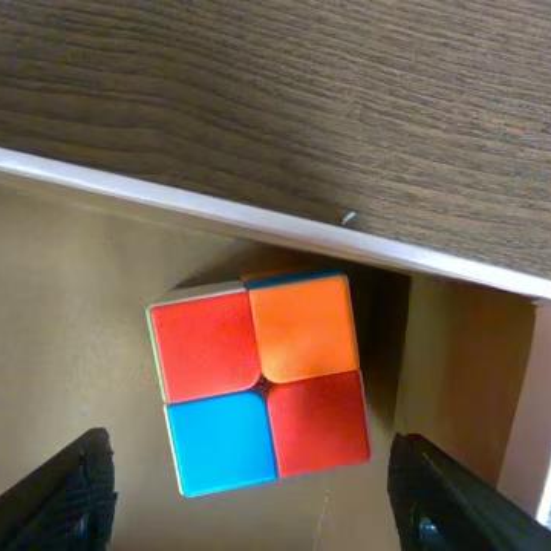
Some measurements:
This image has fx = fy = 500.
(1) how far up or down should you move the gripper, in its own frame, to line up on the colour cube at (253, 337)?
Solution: up by 0.6 centimeters
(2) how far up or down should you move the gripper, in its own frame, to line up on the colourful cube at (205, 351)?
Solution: up by 0.3 centimeters
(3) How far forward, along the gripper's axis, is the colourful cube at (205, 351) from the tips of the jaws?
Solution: 3.2 centimeters
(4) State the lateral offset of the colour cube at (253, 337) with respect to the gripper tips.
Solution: left by 0.1 centimeters
